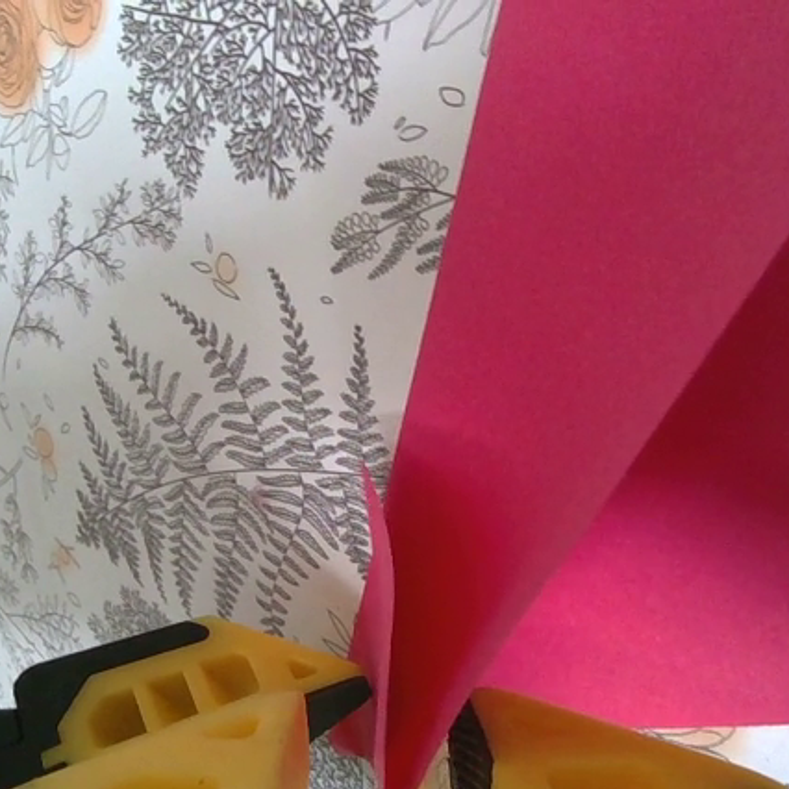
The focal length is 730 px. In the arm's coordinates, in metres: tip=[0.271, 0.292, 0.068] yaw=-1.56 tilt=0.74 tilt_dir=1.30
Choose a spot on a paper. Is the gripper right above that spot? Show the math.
Paper: pixel (678, 130)
Where the gripper would land: (569, 583)
Gap right in the image ≈ 0.014 m
Gap up in the image ≈ 0.076 m
Image right, in the arm's axes = (cos(yaw), sin(yaw)) = (cos(-1.56), sin(-1.56)) = (0.011, -1.000)
Image up, in the arm's axes = (-sin(yaw), cos(yaw)) = (1.000, 0.011)
Move = gap right × image right + gap up × image up = 0.014 × (0.011, -1.000) + 0.076 × (1.000, 0.011) = (0.076, -0.013) m
Target = tip + move = (0.271, 0.292) + (0.076, -0.013) = (0.347, 0.279) m
Length of the move = √(0.076² + (-0.013)²) = 0.077 m
Lined up (within 0.02 m)? 0.077 ≥ 0.02, so no
